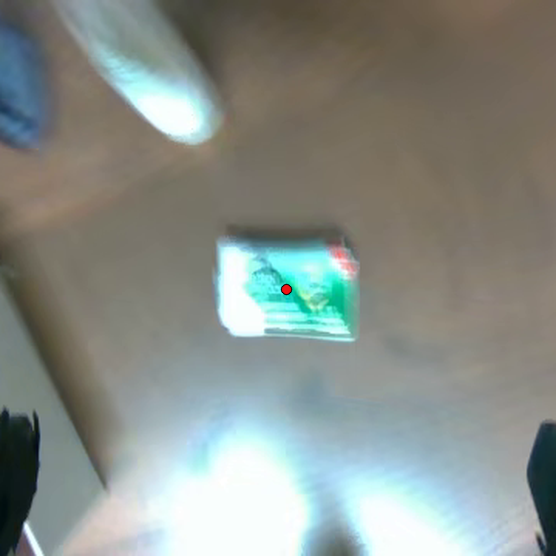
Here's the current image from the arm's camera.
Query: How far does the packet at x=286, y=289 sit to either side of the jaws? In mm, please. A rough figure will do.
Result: right by 2 mm
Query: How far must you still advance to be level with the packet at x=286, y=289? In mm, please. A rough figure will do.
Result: around 228 mm
